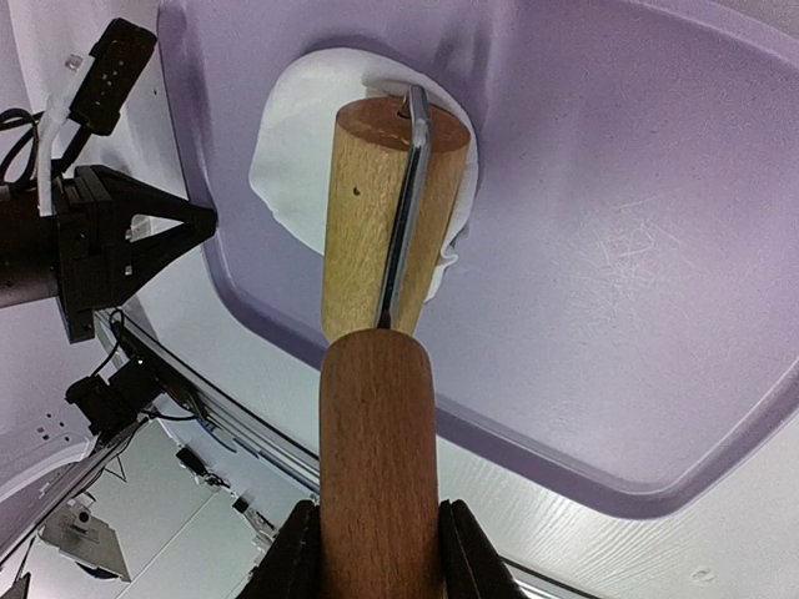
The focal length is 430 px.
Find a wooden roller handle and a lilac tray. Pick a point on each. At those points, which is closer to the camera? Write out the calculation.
Wooden roller handle: pixel (376, 393), depth ≈ 8.8 cm
Lilac tray: pixel (608, 333), depth ≈ 13.6 cm
Comparison: 8.8 < 13.6
Closer to the camera: wooden roller handle
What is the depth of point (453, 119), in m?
0.115
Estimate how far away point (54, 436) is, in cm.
36.0
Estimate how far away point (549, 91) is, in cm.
10.0
